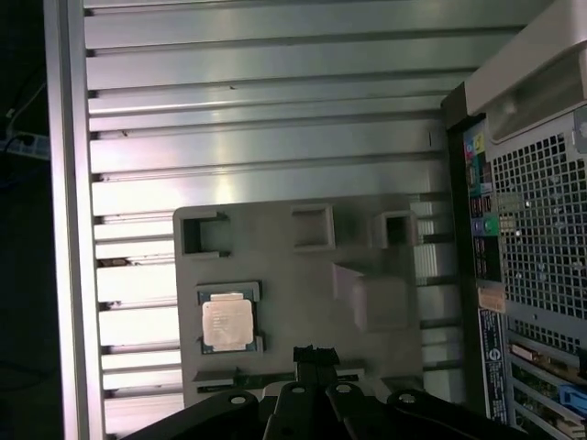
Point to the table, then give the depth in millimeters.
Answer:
(275, 137), 339 millimeters

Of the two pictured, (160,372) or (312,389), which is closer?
(312,389)

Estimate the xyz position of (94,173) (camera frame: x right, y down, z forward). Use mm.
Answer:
(-185, -47, 335)

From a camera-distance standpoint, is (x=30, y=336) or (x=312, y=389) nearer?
(x=312, y=389)

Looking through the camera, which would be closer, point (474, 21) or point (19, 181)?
point (474, 21)

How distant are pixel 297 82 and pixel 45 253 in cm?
110.8

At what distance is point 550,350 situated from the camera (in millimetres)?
241

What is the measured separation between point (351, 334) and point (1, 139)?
1290 millimetres

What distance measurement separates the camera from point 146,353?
0.329 meters

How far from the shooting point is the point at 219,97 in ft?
1.114

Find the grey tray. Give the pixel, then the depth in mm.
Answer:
(285, 293), 328 mm

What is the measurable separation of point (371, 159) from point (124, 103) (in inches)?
9.38

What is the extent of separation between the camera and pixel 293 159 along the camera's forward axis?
0.339 meters

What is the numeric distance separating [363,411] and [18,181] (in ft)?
4.418

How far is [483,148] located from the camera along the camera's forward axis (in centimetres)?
29.4

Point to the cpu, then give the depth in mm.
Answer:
(227, 323), 311 mm

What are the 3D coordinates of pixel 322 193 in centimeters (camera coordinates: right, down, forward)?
(2.7, -2.8, 33.8)

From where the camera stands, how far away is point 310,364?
0.144 metres

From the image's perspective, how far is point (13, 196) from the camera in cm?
111.0

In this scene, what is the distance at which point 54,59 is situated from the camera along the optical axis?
13.16 inches
